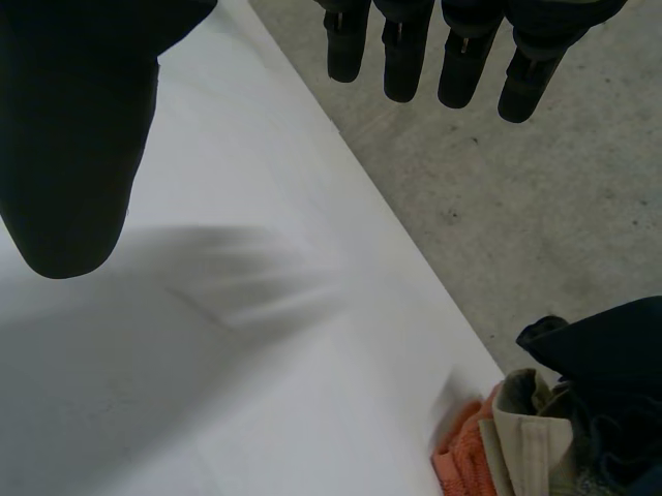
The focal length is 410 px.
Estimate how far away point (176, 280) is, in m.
0.204
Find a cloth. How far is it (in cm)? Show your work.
Location: (536, 443)
Opposite edges: (500, 443), (571, 426)
Span in the image = sqrt((571 - 500)^2 + (443 - 426)^2) = 73 px
Real span ≈ 4.1 cm
Depth = focal length * real span / span in the image = 410 * 4.1 / 73 = 23.0 cm
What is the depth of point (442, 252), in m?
0.650
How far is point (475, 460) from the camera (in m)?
0.266
